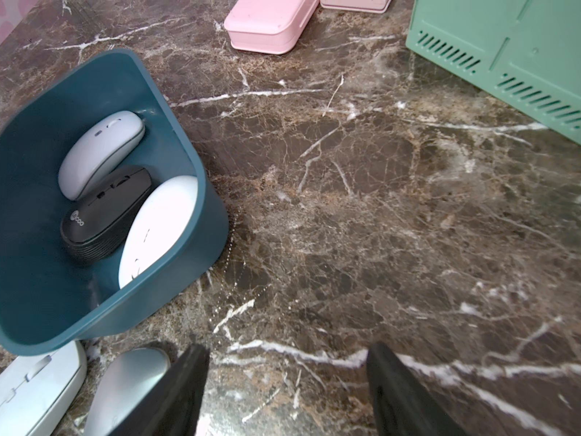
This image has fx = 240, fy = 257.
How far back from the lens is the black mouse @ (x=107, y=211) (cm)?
Approximately 21.2 cm.
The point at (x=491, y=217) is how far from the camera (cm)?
Approximately 17.8 cm.
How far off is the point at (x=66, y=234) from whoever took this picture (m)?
Approximately 0.209 m.
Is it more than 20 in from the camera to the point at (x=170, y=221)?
No.
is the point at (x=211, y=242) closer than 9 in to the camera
Yes.
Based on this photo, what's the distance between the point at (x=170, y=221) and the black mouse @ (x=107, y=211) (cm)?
Approximately 7.3 cm.
